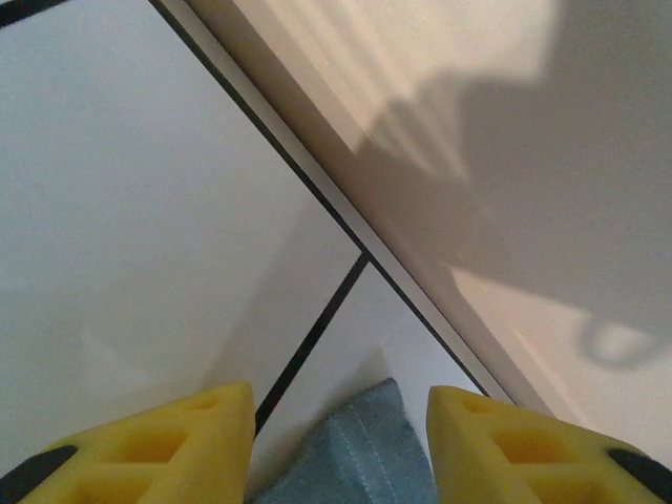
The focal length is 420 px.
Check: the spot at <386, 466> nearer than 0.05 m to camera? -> no
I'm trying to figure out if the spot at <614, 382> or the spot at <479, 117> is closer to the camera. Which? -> the spot at <479, 117>
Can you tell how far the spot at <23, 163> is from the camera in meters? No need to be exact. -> about 0.08 m
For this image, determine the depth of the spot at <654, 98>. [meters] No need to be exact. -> about 0.09 m
